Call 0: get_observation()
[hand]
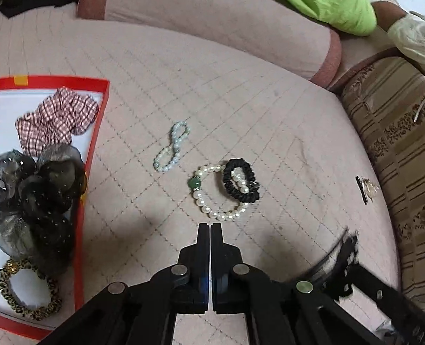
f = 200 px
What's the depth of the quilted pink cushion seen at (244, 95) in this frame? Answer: about 32.9 cm
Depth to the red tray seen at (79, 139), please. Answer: about 17.4 cm
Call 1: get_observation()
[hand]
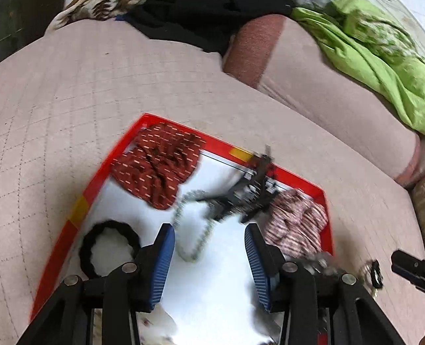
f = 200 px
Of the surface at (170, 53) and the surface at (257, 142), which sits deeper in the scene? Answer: the surface at (170, 53)
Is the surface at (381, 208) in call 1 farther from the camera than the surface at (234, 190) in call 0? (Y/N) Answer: Y
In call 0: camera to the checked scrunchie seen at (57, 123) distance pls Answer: about 14.2 cm
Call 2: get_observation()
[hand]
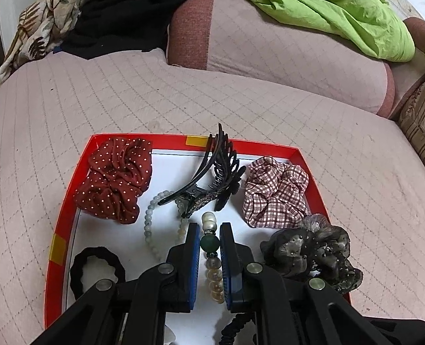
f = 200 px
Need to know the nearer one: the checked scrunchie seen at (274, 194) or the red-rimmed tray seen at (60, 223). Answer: the red-rimmed tray
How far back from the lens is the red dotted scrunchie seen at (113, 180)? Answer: about 17.1 cm
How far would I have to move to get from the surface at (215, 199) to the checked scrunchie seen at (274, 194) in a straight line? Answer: about 6.2 cm
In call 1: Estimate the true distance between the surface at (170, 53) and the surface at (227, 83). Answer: about 14.6 cm
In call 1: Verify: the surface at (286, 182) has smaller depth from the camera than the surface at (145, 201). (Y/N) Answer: N
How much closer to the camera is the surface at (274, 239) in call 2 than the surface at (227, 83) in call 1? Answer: 26.1 cm
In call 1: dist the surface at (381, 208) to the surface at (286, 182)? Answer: about 32.9 cm
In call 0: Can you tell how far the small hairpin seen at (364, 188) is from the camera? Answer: about 35.9 cm
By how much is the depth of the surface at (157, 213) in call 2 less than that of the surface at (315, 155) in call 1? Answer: 17.3 cm
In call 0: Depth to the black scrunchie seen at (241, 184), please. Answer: about 23.7 cm
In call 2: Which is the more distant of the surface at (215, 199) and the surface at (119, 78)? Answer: the surface at (119, 78)
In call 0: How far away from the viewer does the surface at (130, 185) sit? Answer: about 18.5 cm
